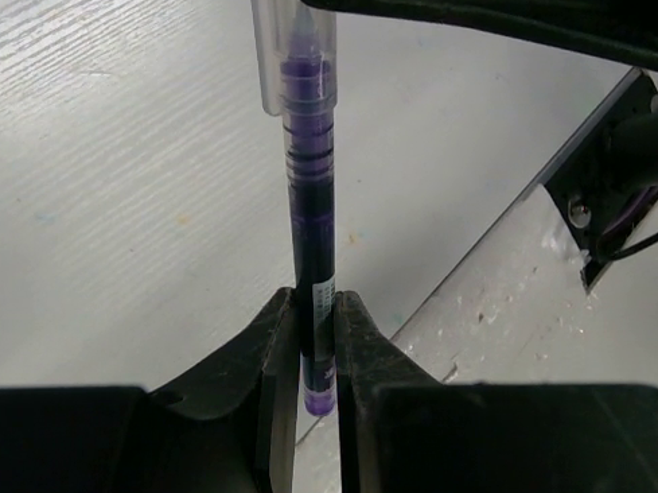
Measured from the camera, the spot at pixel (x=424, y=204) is 36.4 cm away.
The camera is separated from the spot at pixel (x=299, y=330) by 13.2 cm.
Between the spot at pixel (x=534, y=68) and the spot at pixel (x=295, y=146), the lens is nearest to the spot at pixel (x=295, y=146).
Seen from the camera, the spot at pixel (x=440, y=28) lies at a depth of 38.0 cm.
